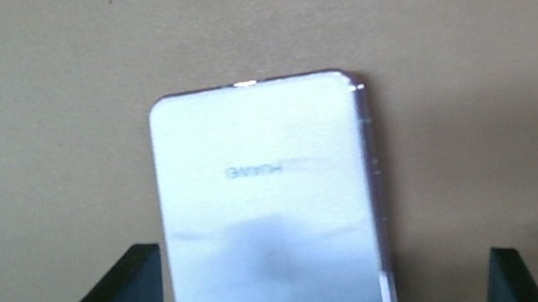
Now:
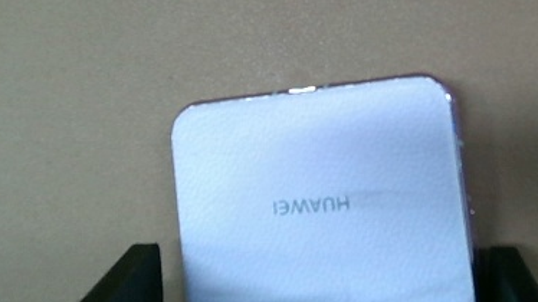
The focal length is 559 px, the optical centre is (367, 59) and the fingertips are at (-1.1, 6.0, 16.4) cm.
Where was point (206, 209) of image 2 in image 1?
[177, 175]
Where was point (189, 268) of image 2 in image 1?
[167, 220]
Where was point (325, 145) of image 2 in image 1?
[262, 126]
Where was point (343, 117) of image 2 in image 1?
[274, 104]
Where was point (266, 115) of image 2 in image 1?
[218, 104]
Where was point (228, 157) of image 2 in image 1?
[191, 136]
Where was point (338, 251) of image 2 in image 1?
[274, 203]
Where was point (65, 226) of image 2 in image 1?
[75, 193]
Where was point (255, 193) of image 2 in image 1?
[212, 163]
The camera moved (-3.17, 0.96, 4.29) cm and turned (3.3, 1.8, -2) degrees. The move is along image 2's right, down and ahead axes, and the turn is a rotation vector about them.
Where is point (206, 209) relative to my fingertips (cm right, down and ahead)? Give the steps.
Match in image 1: (177, 175)
Lens distortion: small
Corrected for the turn = (177, 175) rotated by (-3.3, -1.8, 2) degrees = (150, 203)
Parallax in x = 150 − 206 = -56 px
Pixels from centre = 150 − 367 = -217 px
Depth = (focal length × move right − pixels from centre × move ahead) / parallax = (559 × (-3.17) − (-217) × 4.29) / (-56) = (-1772.03 − (-930.93)) / (-56) = -841.1 / (-56) = 15.0 cm
Right of the camera = (x − centre x) × depth / focal length = (206 − 367) × 15.0 / 559 = -4.3 cm
Down from the camera = (y − centre y) × depth / focal length = (209 − 59) × 15.0 / 559 = 4.0 cm
From the fingertips = (right, down, depth) − fingertips = (-4.3, 4.0, 15.0) − (-1.1, 6.0, 16.4) = (-3.2, -2.0, -1.4) cm
Between the fingers? no
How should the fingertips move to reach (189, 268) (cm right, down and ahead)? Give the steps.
Match in image 1: (167, 220)
Lens distortion: small
Corrected for the turn = (167, 220) rotated by (-3.3, -1.8, 2) degrees = (137, 250)
Parallax in x = 137 − 189 = -52 px
Pixels from centre = 137 − 367 = -230 px
Depth = (focal length × move right − pixels from centre × move ahead) / parallax = (559 × (-3.17) − (-230) × 4.29) / (-52) = (-1772.03 − (-986.7)) / (-52) = -785.33 / (-52) = 15.1 cm
Right of the camera = (x − centre x) × depth / focal length = (189 − 367) × 15.1 / 559 = -4.8 cm
Down from the camera = (y − centre y) × depth / focal length = (268 − 59) × 15.1 / 559 = 5.6 cm
From the fingertips = (right, down, depth) − fingertips = (-4.8, 5.6, 15.1) − (-1.1, 6.0, 16.4) = (-3.7, -0.4, -1.3) cm
Between the fingers? maybe
